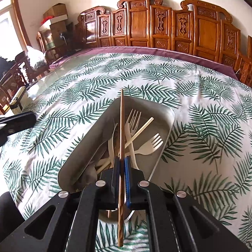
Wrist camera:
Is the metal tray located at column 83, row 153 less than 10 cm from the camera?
No
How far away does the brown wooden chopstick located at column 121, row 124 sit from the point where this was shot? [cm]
Roughly 15.2 cm from the viewpoint.
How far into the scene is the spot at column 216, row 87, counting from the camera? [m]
Maybe 0.328 m.
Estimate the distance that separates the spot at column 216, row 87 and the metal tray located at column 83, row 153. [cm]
About 46.7 cm apart.
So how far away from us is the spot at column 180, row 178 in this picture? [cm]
Roughly 17.6 cm.
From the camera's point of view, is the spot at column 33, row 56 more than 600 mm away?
Yes
